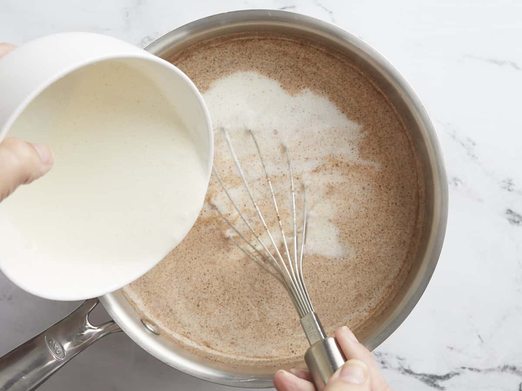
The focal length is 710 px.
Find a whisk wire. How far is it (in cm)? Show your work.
Location: (277, 261)
Opposite edges: (222, 128), (304, 316)
Apparent size = sqrt((304 - 222)^2 + (316 - 128)^2) = 205 px
True size: about 13.0 cm
Depth = focal length * true size / apparent size = 710 * 13.0 / 205 = 45.0 cm
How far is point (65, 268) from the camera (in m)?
0.38
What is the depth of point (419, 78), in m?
0.48
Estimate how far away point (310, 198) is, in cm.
46.9
